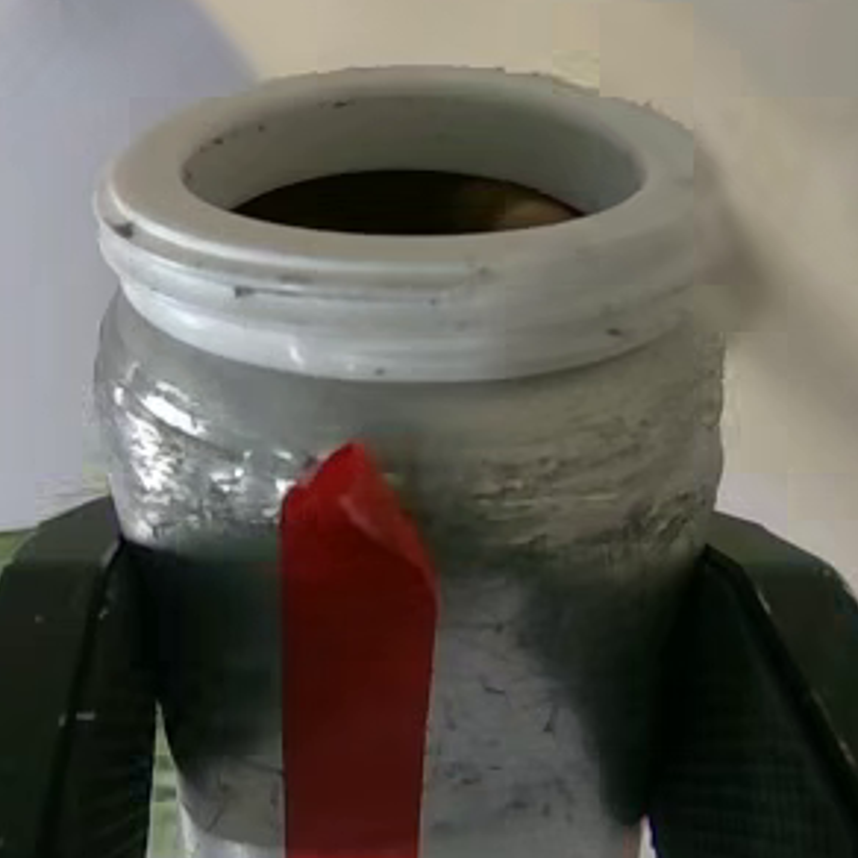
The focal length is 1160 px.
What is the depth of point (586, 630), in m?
0.074
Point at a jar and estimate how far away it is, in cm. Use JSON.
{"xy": [409, 430], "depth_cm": 6.8}
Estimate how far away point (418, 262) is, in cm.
6.5
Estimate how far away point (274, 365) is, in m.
0.068
